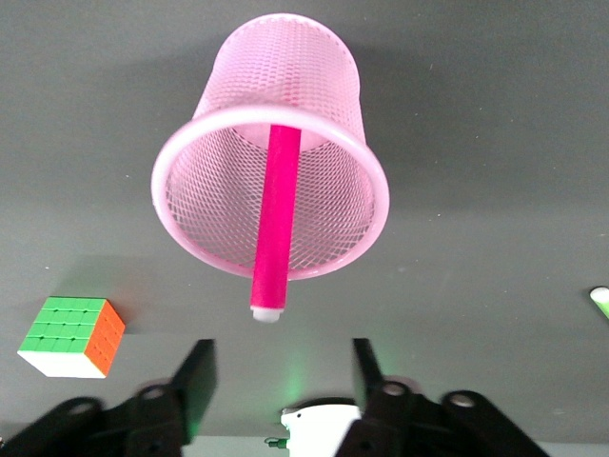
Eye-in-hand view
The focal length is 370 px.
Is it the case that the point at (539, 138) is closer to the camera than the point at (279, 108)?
Nope.

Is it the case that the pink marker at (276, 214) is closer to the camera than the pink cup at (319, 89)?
Nope.

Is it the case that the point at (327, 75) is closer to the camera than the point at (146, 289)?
Yep.

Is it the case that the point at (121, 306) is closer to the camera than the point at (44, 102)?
Nope.

